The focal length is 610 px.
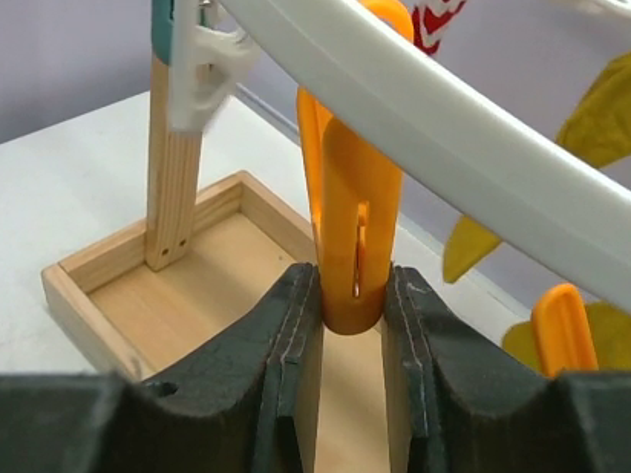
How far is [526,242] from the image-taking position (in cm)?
8.5

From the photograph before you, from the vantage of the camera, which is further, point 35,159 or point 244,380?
point 35,159

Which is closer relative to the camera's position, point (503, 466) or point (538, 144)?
point (503, 466)

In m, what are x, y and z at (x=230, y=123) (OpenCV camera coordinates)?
(-0.113, -0.153, 0.809)

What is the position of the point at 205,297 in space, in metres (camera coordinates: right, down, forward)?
(-0.106, 0.059, 0.603)

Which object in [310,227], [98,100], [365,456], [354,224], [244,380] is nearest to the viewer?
[244,380]

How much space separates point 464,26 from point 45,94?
0.507m

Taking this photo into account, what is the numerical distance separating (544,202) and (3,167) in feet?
2.341

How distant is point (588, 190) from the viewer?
0.080 meters

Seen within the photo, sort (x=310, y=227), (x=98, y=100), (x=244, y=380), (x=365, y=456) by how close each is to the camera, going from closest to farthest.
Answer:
1. (x=244, y=380)
2. (x=365, y=456)
3. (x=310, y=227)
4. (x=98, y=100)

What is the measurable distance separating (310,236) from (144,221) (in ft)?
0.538

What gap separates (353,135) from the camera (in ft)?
0.327

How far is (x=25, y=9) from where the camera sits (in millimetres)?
660

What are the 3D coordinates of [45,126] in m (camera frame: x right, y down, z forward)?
(-0.340, -0.140, 0.772)

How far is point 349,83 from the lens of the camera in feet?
0.291

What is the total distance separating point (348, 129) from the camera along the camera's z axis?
99 mm

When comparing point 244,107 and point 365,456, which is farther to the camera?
point 244,107

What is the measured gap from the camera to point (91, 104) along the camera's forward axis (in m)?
0.801

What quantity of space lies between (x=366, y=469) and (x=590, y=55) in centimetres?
41.8

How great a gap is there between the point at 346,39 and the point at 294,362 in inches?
1.86

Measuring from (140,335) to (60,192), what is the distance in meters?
0.214

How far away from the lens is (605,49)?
1.700 feet

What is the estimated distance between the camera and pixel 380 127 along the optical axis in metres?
0.089
